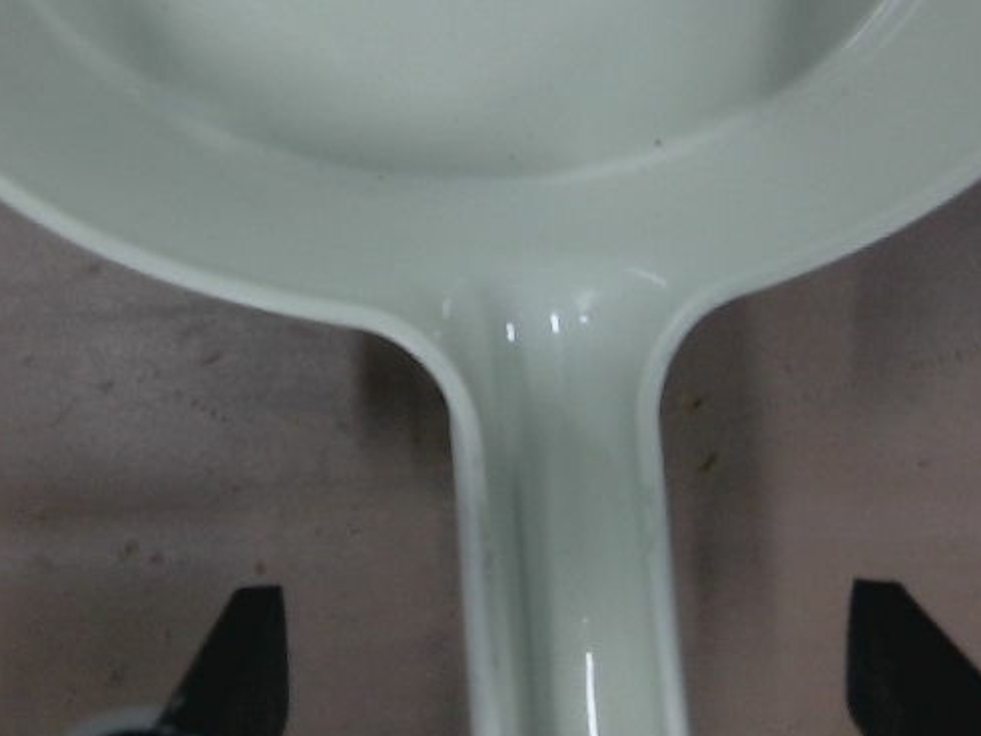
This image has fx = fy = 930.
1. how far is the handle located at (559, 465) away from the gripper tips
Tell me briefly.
3.7 cm, roughly.
